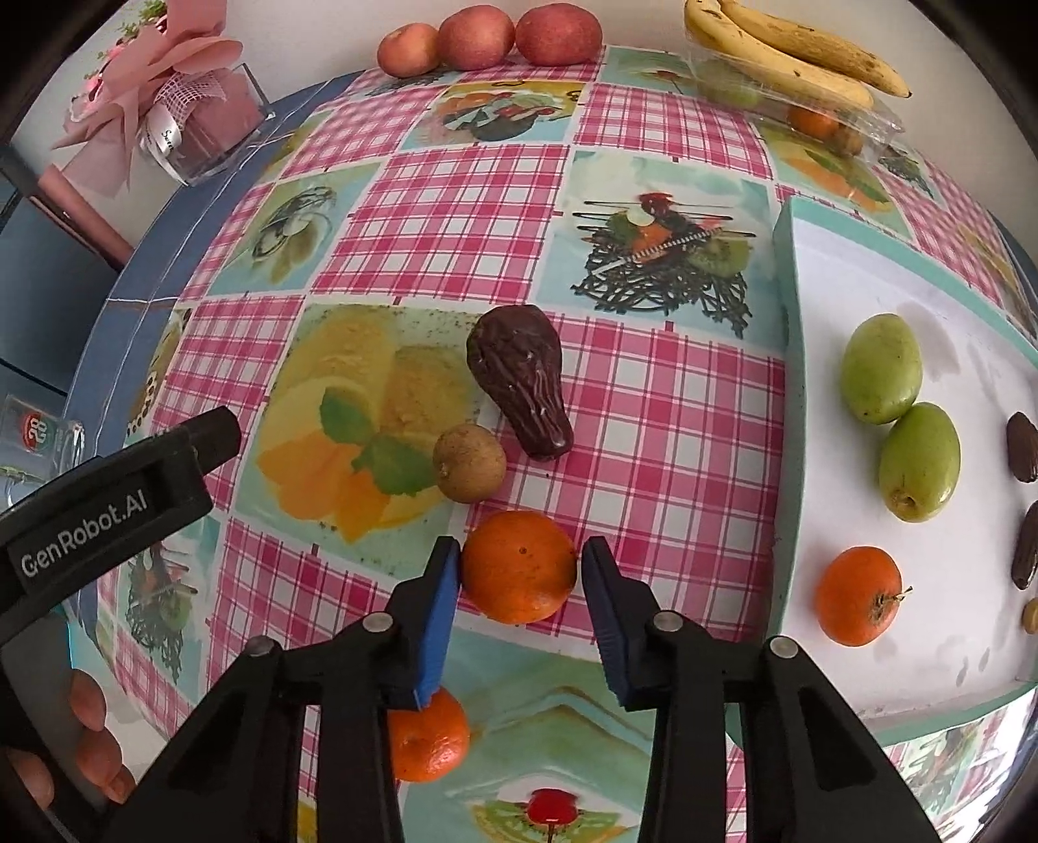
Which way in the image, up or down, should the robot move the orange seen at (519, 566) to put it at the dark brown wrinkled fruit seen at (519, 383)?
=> Up
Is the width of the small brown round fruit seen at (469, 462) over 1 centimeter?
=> Yes
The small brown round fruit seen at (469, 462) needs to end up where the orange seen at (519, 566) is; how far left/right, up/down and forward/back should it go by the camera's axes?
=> 1.6 centimeters to the right / 2.8 centimeters down / 1.7 centimeters back
